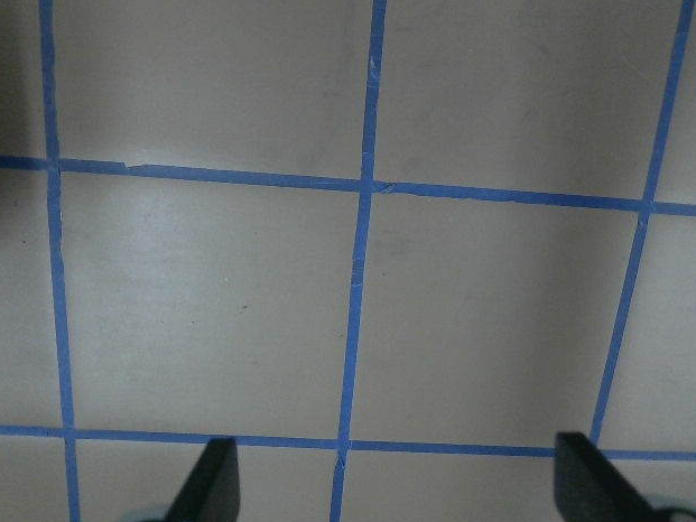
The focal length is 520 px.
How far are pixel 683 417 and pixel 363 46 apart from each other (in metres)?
0.444

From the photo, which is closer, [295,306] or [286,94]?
[286,94]

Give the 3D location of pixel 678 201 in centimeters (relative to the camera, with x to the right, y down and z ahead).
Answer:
(27.7, -5.0, 43.3)

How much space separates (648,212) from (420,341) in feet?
0.721

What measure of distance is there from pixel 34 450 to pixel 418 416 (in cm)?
34.6

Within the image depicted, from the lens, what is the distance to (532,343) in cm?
46.1

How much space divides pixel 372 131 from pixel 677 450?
421 mm

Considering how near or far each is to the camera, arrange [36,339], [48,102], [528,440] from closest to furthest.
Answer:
[48,102] → [36,339] → [528,440]

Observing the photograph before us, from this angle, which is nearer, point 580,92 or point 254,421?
point 580,92

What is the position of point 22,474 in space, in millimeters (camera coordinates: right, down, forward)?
(-294, 193, 472)

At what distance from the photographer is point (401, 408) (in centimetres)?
47.2

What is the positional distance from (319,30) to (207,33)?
0.083 meters

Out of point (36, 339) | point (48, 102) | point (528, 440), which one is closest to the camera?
point (48, 102)

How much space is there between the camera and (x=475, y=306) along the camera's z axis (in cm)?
44.9

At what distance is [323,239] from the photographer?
429 millimetres

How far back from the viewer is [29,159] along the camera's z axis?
1.321 feet

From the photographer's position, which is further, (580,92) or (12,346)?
(12,346)

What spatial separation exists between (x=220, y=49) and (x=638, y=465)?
52.7 centimetres

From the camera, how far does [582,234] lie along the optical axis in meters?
0.437

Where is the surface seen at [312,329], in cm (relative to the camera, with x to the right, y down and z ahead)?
(-3.1, 5.9, 44.9)

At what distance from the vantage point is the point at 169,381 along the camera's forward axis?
0.455 metres

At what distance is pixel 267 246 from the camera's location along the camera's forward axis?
428 mm

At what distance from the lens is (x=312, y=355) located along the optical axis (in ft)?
1.492
